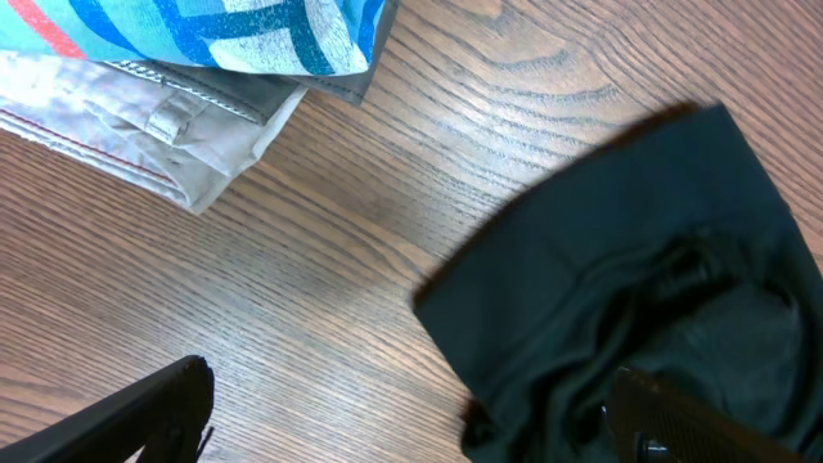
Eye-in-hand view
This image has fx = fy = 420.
**Give me the in-plane correction for aiming the gripper at the blue striped cloth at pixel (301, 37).**
3.0 centimeters left, 7.0 centimeters up

**how far forward must the claw go to be level with the blue striped cloth**
about 5.7 centimeters

